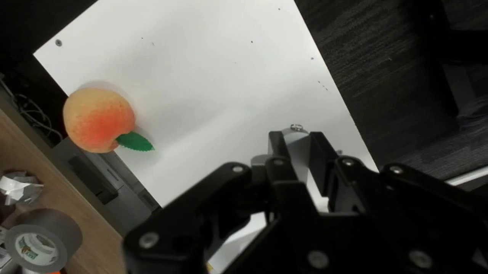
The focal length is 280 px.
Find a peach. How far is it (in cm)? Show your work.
Pixel: (99, 120)
Endpoints: (106, 89), (109, 152)
Apparent size = √((109 - 106)² + (152 - 89)²) = 63 px
Physical size ≈ 7.3 cm
Depth = focal length · physical size / apparent size = 280 · 7.3 / 63 = 32.4 cm
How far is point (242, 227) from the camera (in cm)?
12.2
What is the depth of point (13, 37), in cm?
108.9
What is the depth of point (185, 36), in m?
0.322
